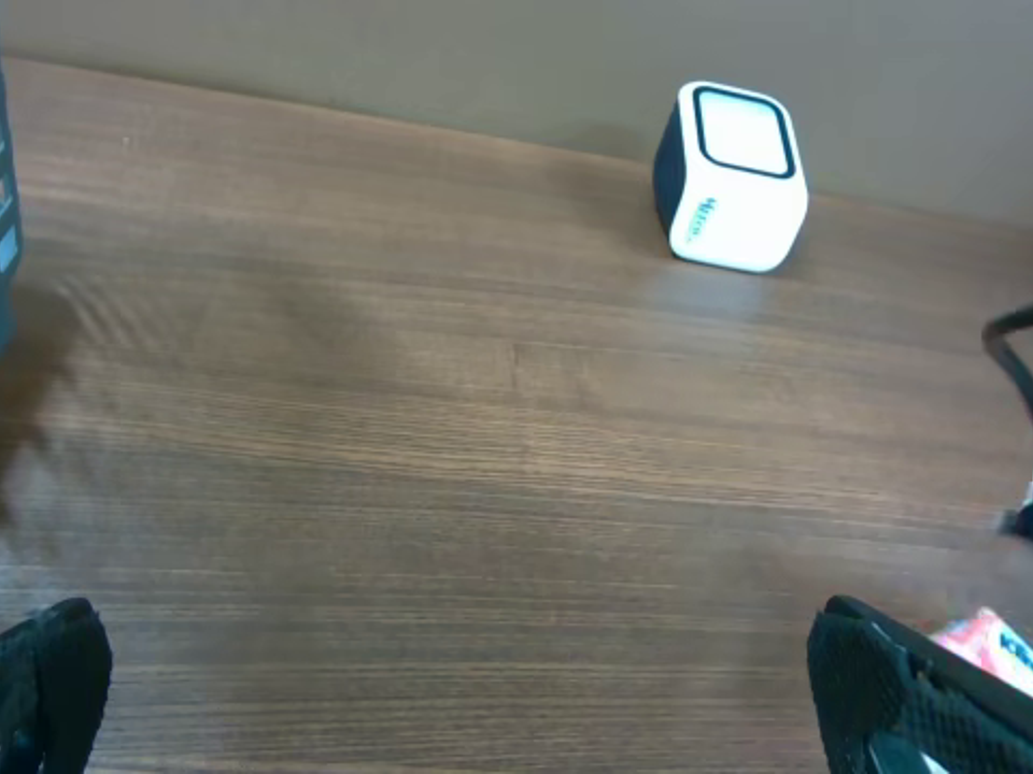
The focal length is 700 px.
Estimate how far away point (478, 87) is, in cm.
56.8
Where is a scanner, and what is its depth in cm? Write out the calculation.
Pixel: (732, 177)
Opposite edges: (656, 163), (807, 193)
Size in the image = √((807 - 656)² + (193 - 163)²) = 154 px
Physical size ≈ 11.1 cm
Depth = focal length · physical size / size in the image = 700 · 11.1 / 154 = 50.5 cm
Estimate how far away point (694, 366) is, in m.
0.40
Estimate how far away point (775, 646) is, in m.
0.28
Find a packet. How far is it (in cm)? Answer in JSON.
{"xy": [1010, 650], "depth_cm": 25.8}
